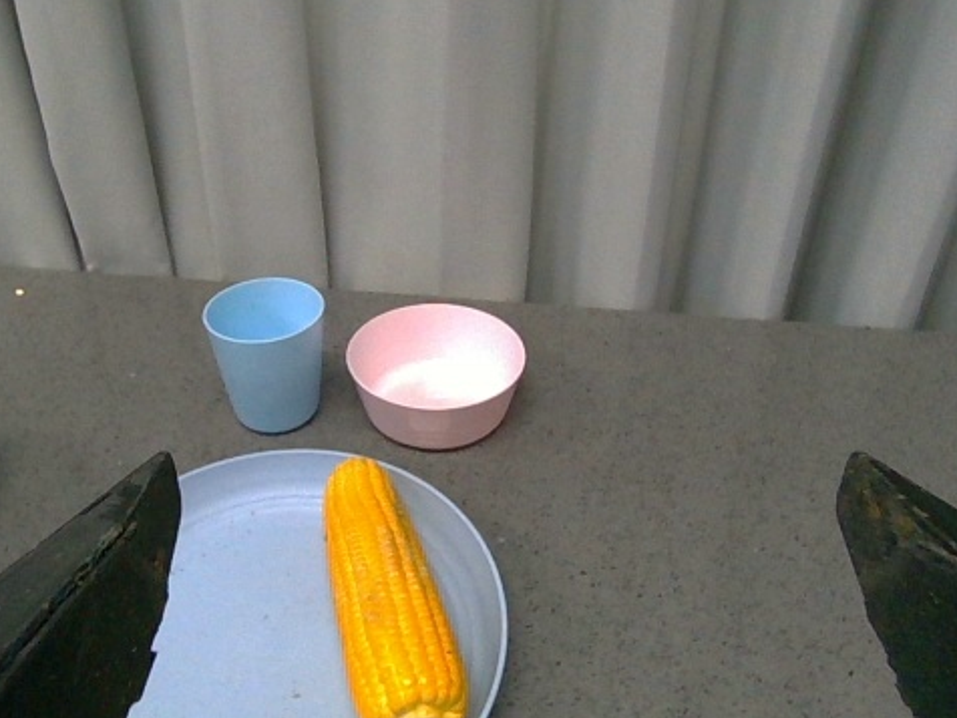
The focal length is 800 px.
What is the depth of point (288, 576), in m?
0.430
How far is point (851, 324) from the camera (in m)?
0.671
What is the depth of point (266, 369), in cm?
49.8
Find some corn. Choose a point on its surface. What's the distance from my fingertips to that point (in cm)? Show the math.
Where the fingertips would meet: at (489, 473), depth ≈ 10.0 cm
Corn: at (393, 626), depth ≈ 34.9 cm
Ahead = object depth − fingertip depth = 34.9 − 10.0 = 24.9 cm
Right of the fingertips ≈ -2.3 cm
Down from the fingertips ≈ 12.3 cm
Straight-line distance = √(ahead² + right² + down²) = √(24.9² + (-2.3)² + 12.3²) = 27.9 cm
